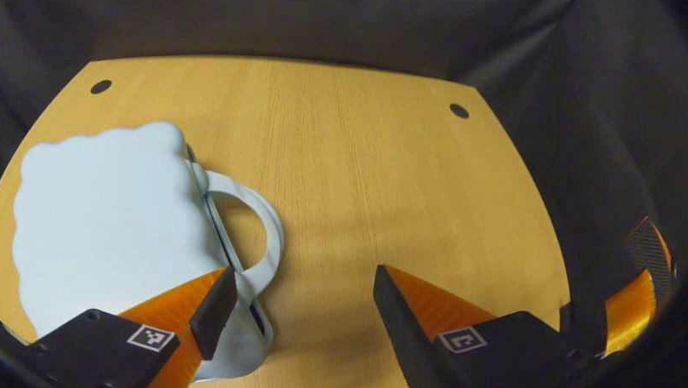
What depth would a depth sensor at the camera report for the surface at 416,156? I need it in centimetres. 48.3
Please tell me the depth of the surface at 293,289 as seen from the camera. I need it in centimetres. 31.1
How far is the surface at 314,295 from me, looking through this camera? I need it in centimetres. 31.4
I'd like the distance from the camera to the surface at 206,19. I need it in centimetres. 40.4
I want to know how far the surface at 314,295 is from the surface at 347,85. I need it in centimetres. 48.0
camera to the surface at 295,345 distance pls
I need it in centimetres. 27.4
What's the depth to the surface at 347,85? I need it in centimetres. 55.6
